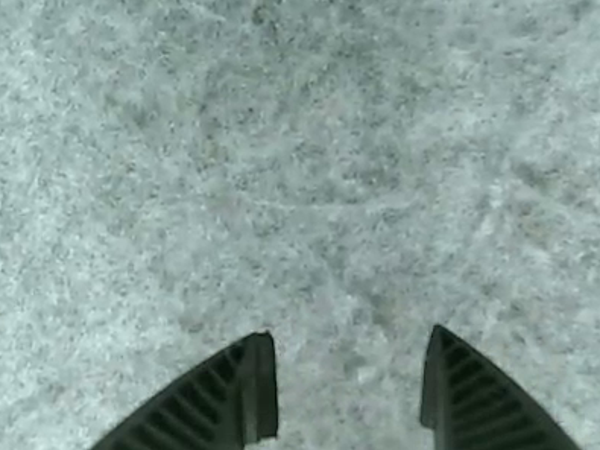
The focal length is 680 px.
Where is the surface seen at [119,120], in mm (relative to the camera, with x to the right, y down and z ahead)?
(-45, -26, 174)

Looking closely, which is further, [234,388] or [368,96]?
[368,96]

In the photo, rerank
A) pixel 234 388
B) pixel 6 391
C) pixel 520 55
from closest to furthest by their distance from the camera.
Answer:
1. pixel 234 388
2. pixel 520 55
3. pixel 6 391

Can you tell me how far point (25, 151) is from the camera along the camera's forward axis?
0.177 metres

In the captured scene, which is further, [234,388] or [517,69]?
[517,69]

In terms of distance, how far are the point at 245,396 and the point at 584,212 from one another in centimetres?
10.3

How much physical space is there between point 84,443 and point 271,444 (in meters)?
0.052

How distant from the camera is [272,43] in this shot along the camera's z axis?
16.8 centimetres

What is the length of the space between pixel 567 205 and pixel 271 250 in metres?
0.076

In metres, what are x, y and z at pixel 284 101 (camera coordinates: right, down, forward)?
(-0.004, -0.031, 0.170)

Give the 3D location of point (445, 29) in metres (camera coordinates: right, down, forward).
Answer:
(0.035, -0.047, 0.165)

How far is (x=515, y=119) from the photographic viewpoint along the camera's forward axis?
16.8 cm

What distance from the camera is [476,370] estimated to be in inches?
4.63

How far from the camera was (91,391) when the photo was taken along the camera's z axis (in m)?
0.188

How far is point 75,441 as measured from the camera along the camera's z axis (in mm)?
191

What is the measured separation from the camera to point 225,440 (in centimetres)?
10.5

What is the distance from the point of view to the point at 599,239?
0.173 meters

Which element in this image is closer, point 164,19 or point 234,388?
point 234,388

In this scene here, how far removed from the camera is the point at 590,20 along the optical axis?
0.535 feet

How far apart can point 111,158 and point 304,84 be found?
5.2cm

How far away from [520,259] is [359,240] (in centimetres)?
4.2

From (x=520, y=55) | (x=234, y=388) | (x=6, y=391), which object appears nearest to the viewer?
(x=234, y=388)
